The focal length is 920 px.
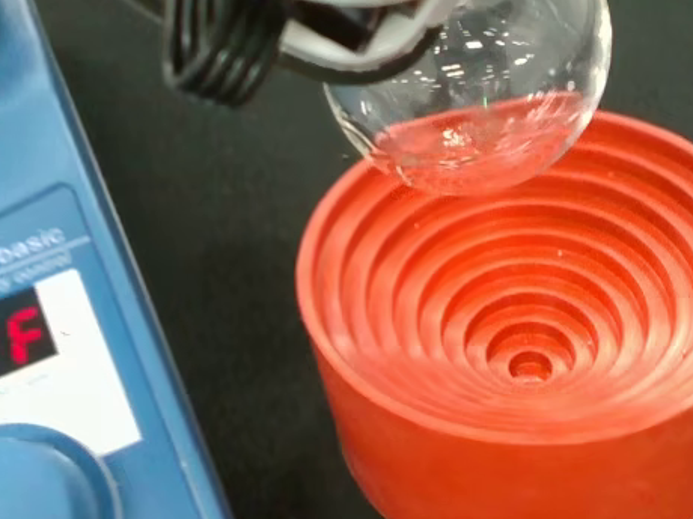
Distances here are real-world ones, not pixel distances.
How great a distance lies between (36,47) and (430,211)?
0.109m

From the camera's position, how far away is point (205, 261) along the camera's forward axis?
0.259 metres

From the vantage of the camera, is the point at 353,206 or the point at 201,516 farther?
the point at 353,206

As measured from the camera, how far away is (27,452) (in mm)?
171

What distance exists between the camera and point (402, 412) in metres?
0.162

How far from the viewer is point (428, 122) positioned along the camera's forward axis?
0.536 feet

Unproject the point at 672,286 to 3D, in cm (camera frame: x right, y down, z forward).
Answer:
(6.8, 0.6, 19.0)

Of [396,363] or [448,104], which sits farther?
[396,363]

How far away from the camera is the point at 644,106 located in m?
0.279

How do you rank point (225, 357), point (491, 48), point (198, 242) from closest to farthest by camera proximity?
point (491, 48)
point (225, 357)
point (198, 242)

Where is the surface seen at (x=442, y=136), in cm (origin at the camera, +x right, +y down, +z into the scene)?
(1.7, -2.2, 16.4)

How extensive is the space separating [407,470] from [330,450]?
0.044 metres

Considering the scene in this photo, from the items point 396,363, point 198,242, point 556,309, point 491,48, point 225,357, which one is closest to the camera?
point 491,48

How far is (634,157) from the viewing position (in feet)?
0.667

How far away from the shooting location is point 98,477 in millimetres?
174

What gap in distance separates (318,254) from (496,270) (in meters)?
0.045

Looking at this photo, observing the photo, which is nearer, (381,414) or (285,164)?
(381,414)

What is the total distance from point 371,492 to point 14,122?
115 mm

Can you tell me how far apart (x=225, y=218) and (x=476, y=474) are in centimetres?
13.1

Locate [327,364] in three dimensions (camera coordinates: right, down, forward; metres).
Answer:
(-0.004, 0.020, 0.174)

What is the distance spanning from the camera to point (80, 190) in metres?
0.202

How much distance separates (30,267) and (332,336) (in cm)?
6.5

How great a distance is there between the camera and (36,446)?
0.172 m
